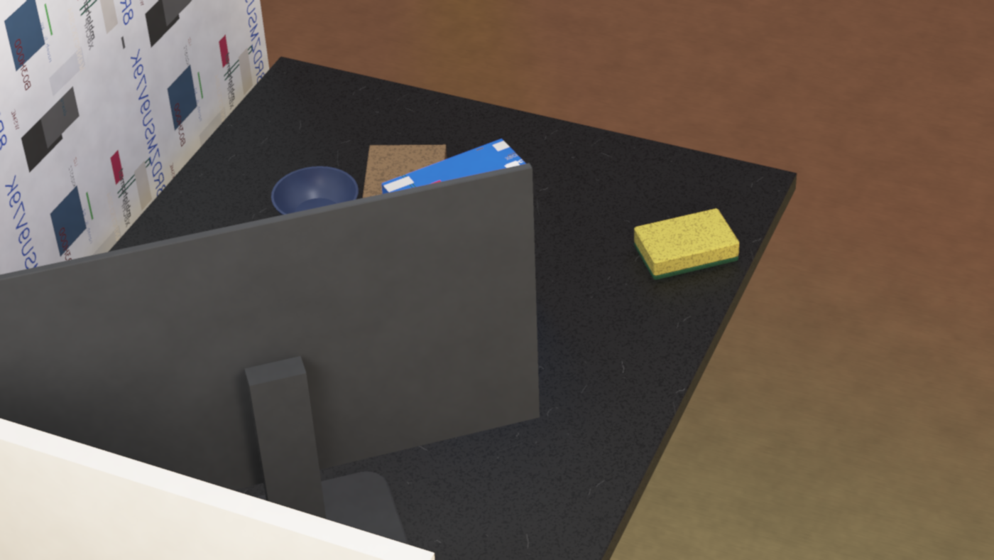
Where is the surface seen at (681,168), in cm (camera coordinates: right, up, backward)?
(23.9, 14.4, -252.4)

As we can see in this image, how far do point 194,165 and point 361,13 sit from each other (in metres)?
1.49

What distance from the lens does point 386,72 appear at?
12.565 feet

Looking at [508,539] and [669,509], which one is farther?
[669,509]

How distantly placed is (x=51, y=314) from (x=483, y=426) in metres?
0.48

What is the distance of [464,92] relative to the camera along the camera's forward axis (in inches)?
148.49

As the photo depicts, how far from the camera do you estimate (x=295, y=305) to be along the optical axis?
183.1cm

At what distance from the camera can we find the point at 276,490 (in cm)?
194.1

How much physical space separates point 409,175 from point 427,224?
412mm

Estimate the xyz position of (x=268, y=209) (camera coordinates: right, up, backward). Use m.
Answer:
(-0.293, 0.090, -2.491)

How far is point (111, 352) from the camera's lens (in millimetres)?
1802

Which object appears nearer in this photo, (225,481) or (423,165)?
(225,481)

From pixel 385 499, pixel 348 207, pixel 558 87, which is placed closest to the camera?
pixel 348 207

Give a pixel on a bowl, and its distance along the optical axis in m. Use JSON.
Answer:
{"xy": [313, 189], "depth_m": 2.500}

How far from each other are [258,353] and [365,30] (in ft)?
7.12

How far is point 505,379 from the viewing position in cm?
197.3

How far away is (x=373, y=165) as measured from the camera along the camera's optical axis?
247.1 cm

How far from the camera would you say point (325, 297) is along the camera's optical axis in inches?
72.25
